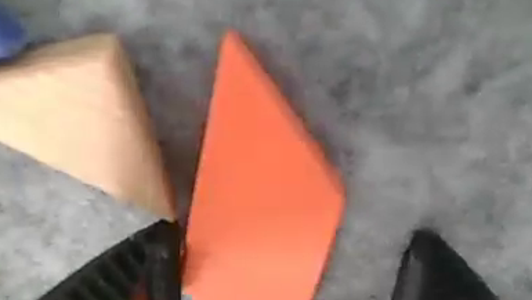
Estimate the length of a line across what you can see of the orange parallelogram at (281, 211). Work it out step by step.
Actual size ≈ 2.5 cm
Endpoints: (192, 195), (340, 222)
Apparent size = √((340 - 192)² + (222 - 195)²) = 150 px
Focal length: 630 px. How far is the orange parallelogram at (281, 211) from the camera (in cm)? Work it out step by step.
Depth = focal length × actual size / apparent size = 630 × 2.5 / 150 = 10.5 cm
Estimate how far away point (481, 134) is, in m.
0.104
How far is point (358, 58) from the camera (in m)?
0.099
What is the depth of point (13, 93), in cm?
9.9
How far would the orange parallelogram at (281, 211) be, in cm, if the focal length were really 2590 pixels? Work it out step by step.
Depth = focal length × actual size / apparent size = 2590 × 2.5 / 150 = 43.2 cm
